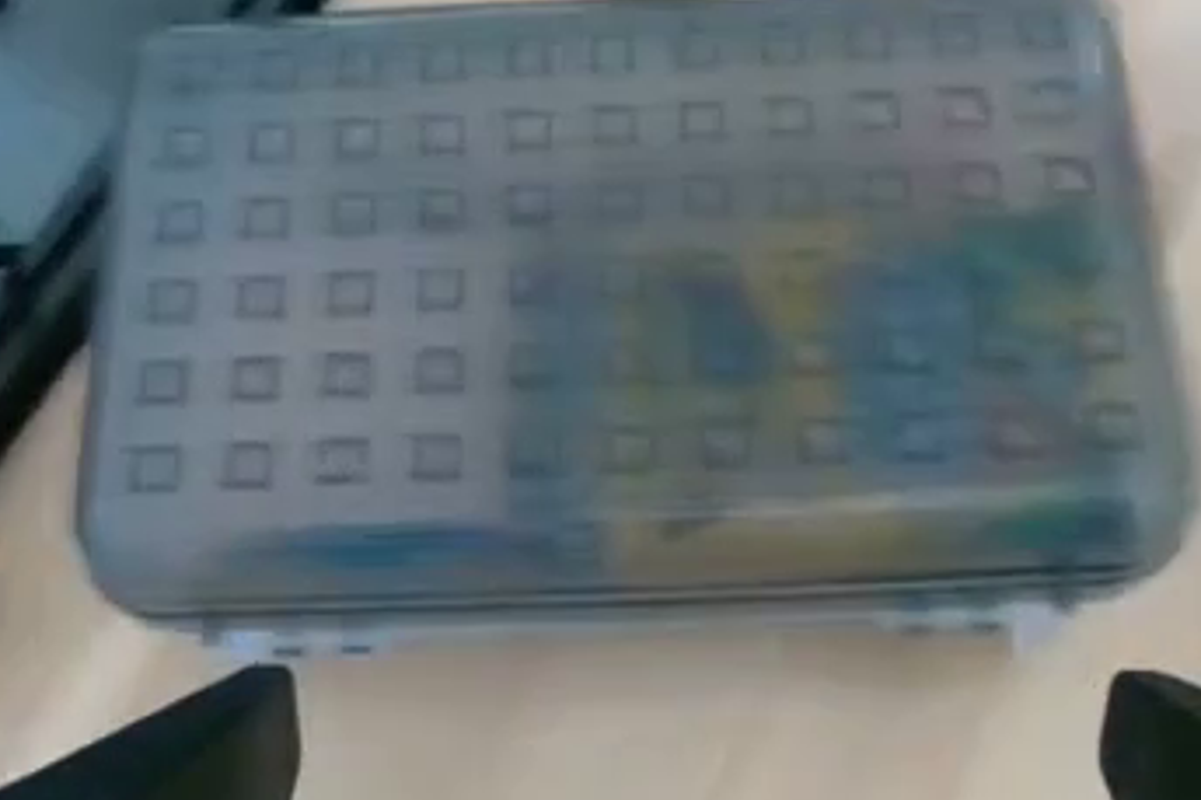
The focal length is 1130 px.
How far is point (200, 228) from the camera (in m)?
0.215
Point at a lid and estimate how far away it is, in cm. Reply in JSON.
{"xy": [637, 302], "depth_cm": 20.9}
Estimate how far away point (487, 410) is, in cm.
20.3
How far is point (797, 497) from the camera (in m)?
0.198
